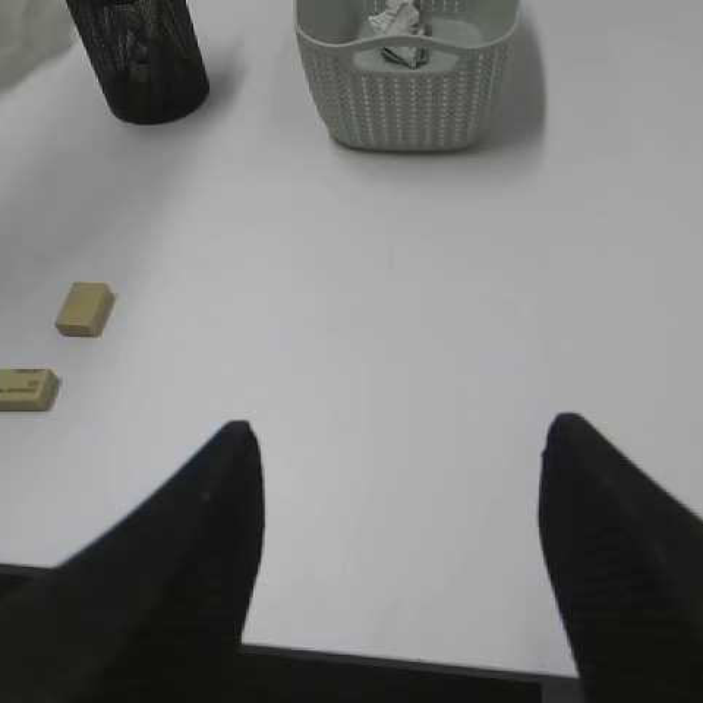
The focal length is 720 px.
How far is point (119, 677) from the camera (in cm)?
6.3
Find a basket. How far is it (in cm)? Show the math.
Location: (381, 106)
Edge pixels: (308, 76), (506, 76)
Span in the image = 506 − 308 = 198 px
Real span ≈ 12.8 cm
Distance from the camera = focal length × real span / span in the image = 720 × 12.8 / 198 = 46.5 cm
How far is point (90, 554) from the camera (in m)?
0.080
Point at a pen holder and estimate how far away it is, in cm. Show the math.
Location: (139, 43)
Edge pixels: (93, 68), (195, 39)
Span in the image = √((195 − 93)² + (68 − 39)²) = 106 px
Real span ≈ 7.4 cm
Distance from the camera = focal length × real span / span in the image = 720 × 7.4 / 106 = 50.3 cm
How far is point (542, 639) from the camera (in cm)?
31.7
